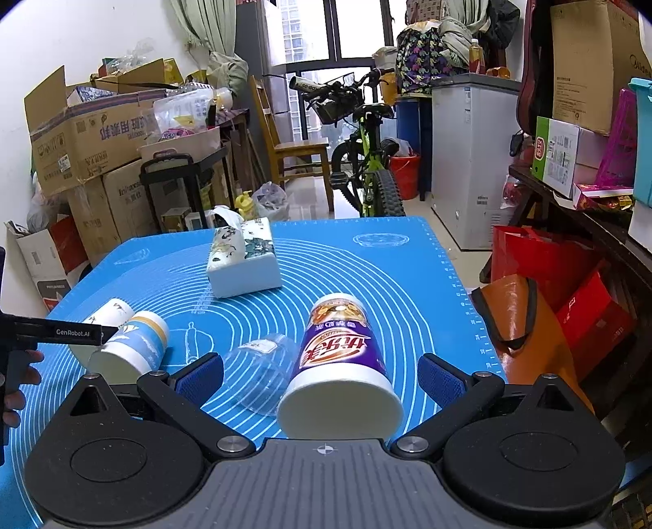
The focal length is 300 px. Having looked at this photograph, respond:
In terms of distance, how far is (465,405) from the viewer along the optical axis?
71mm

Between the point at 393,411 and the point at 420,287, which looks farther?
the point at 420,287

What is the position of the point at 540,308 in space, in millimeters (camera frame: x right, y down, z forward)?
(449, 46, 523)

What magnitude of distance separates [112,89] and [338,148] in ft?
3.711

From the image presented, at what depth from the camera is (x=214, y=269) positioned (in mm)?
344

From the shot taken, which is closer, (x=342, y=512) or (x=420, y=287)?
(x=342, y=512)

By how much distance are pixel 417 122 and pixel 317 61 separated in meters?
1.316

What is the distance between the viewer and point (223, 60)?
1252mm

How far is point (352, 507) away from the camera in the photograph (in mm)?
40

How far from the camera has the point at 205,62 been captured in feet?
4.396

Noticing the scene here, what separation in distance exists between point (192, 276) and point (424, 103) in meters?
1.711

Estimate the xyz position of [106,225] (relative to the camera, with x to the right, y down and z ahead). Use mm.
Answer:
(-649, -182, 720)

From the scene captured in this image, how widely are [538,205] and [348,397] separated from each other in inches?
43.95

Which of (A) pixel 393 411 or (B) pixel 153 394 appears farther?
(A) pixel 393 411

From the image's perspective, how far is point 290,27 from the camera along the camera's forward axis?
2.019 m

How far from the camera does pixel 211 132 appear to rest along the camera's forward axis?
0.792m

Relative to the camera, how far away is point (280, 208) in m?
1.611

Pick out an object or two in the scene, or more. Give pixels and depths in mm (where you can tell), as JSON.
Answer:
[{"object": "purple cup", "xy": [341, 361], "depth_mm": 175}, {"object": "clear plastic cup", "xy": [265, 374]}, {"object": "tissue box", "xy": [244, 259], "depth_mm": 347}]
